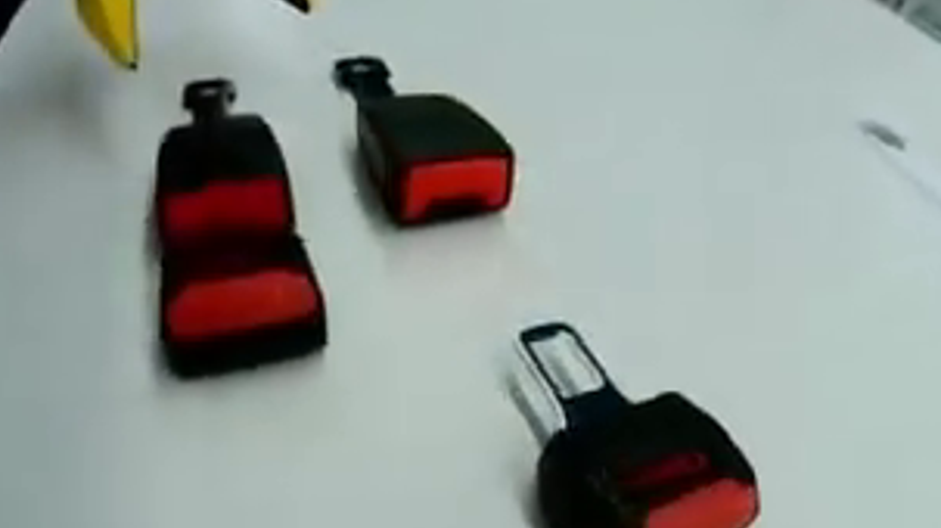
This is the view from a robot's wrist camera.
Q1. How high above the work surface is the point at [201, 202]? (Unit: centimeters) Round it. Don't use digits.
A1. three centimetres

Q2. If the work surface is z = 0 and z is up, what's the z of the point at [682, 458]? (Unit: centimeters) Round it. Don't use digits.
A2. three centimetres

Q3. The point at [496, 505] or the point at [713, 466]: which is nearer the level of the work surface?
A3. the point at [496, 505]

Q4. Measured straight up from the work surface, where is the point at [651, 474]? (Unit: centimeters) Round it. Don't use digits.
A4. three centimetres

